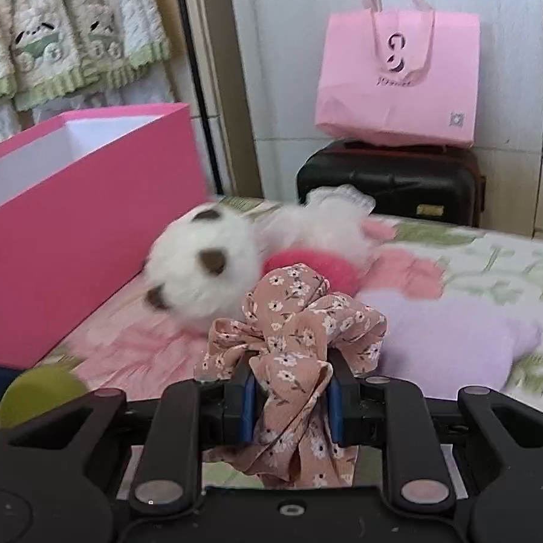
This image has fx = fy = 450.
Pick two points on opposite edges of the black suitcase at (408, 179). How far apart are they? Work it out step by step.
Physical span ≈ 36.2 cm
Opposite edges: (302, 167), (484, 189)
Span in pixels = √((484 - 302)² + (189 - 167)²) = 183 px
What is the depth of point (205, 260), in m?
0.252
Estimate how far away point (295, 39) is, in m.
0.935
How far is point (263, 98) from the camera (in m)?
1.049
